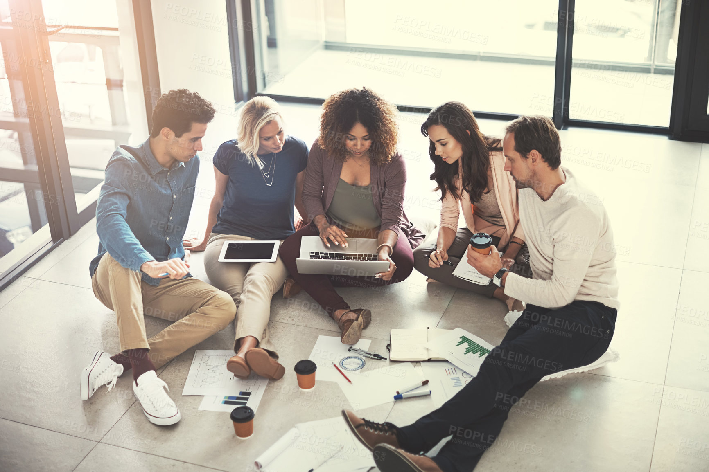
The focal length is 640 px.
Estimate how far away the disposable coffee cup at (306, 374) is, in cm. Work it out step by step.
Edges: (305, 359), (305, 390)
Physical span: about 12.8 cm
Span in the image = 390 - 359 = 31 px
Depth = focal length * physical span / span in the image = 640 * 12.8 / 31 = 264.3 cm
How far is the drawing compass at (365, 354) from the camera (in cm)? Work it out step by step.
Edges: (347, 348), (386, 359)
Physical span: about 18.4 cm
Span in the image = sqrt((386 - 347)^2 + (359 - 348)^2) = 41 px
Depth = focal length * physical span / span in the image = 640 * 18.4 / 41 = 287.2 cm
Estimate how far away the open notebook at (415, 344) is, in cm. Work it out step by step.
Edges: (391, 330), (450, 330)
Physical span: about 27.4 cm
Span in the image = 450 - 391 = 59 px
Depth = focal length * physical span / span in the image = 640 * 27.4 / 59 = 297.2 cm
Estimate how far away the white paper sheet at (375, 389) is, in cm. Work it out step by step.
Edges: (344, 395), (422, 375)
Physical span: about 34.2 cm
Span in the image = sqrt((422 - 344)^2 + (395 - 375)^2) = 81 px
Depth = focal length * physical span / span in the image = 640 * 34.2 / 81 = 270.2 cm
